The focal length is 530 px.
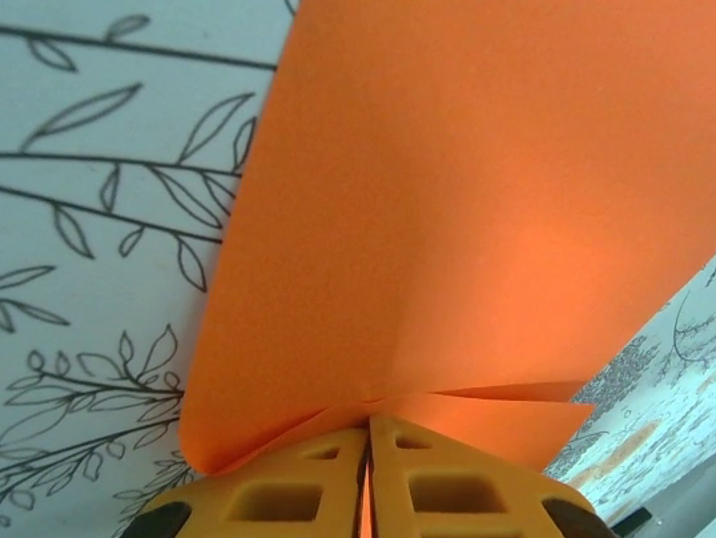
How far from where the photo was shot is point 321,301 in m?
0.07

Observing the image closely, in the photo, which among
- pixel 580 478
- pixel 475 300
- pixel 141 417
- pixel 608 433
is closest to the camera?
pixel 141 417

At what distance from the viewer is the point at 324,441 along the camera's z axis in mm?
82

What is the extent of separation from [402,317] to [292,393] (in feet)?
0.06

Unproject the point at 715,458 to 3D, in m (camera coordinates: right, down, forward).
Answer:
(0.392, 0.208, 0.581)

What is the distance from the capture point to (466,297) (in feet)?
0.27

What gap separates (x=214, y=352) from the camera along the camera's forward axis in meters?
0.06

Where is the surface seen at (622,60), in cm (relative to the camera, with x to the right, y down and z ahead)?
(3.4, -2.7, 6.6)

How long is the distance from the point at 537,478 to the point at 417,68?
0.177 feet

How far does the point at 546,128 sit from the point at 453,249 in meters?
0.02

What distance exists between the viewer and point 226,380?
6.5 centimetres

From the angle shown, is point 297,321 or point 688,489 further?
point 688,489

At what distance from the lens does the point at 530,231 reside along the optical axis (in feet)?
0.26

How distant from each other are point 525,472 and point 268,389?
0.04m

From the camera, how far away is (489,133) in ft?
0.20

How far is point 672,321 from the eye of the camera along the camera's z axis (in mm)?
158

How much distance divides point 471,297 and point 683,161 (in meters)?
0.05

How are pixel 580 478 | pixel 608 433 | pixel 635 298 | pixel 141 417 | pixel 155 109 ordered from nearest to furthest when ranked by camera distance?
pixel 155 109 < pixel 141 417 < pixel 635 298 < pixel 608 433 < pixel 580 478

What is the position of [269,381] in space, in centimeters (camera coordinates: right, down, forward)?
(-1.2, 1.5, 6.9)

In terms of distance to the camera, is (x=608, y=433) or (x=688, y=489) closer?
(x=608, y=433)

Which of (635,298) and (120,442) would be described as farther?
(635,298)

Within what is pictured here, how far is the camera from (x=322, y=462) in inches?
2.95
